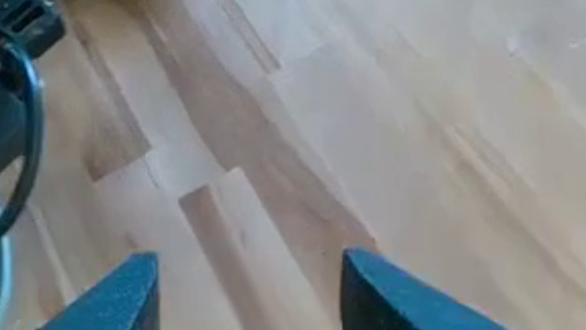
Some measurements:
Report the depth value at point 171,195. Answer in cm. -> 41.0 cm.
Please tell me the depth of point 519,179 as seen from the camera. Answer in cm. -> 39.3 cm.
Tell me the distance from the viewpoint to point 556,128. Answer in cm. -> 40.3 cm.
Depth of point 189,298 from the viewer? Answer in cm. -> 38.1 cm.
